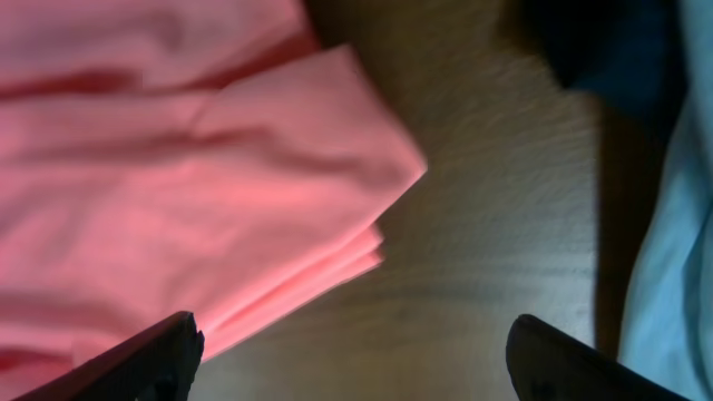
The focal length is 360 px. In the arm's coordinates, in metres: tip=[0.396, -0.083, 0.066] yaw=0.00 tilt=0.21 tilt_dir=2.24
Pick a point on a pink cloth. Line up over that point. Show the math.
Pink cloth: at (212, 159)
Where the gripper would land: (375, 235)
Error right in the image ~ -0.074 m
Error up in the image ~ 0.033 m
Image right, in the arm's axes = (cos(yaw), sin(yaw)) = (cos(0.00), sin(0.00)) = (1.000, 0.000)
Image up, in the arm's axes = (-sin(yaw), cos(yaw)) = (0.000, 1.000)
Move = error right * image right + error up * image up = -0.074 * (1.000, 0.000) + 0.033 * (0.000, 1.000) = (-0.074, 0.033) m
New position = tip + move = (0.396, -0.083) + (-0.074, 0.033) = (0.322, -0.050) m
Length of the move = sqrt((-0.074)**2 + 0.033**2) = 0.081 m
Lined up before moving (within 0.02 m)? 0.081 >= 0.02, so no
